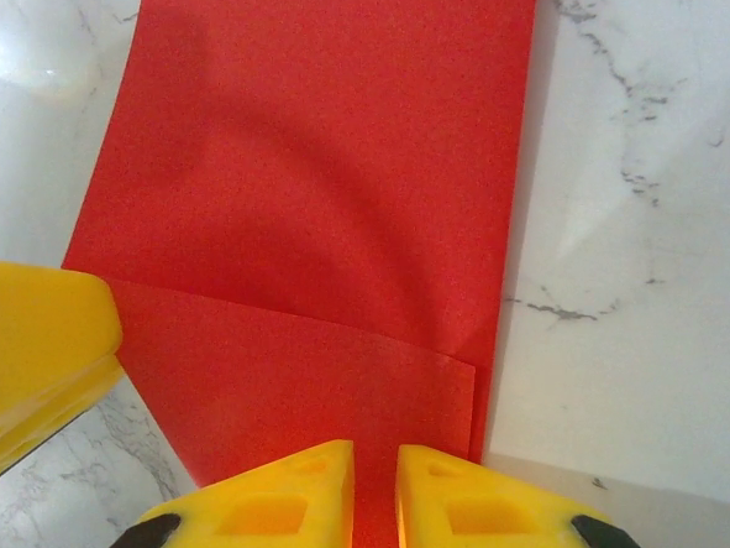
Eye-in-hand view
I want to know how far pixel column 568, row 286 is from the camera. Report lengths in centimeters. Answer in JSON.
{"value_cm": 7.6}
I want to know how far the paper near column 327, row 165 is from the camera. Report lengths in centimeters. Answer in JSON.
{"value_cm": 9.8}
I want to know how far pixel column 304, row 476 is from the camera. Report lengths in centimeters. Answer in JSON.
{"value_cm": 7.5}
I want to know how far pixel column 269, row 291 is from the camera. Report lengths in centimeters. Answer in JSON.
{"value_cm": 10.7}
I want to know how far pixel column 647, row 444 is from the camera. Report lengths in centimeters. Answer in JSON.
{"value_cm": 7.1}
